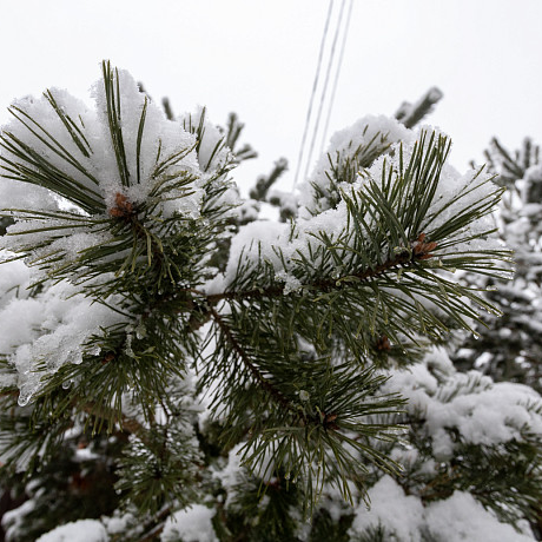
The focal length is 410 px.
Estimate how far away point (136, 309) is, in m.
0.219
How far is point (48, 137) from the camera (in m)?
0.176
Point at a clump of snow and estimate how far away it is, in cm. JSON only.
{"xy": [471, 407], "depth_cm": 38.7}
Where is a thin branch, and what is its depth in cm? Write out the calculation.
Position in the image: (251, 364)
Endpoints: (209, 309), (303, 420)
Apparent span = √((303 - 209)² + (420 - 309)²) = 145 px
Physical span ≈ 8.4 cm
Distance from the camera = focal length × physical span / apparent span = 410 × 8.4 / 145 = 23.8 cm
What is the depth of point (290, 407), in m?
0.223
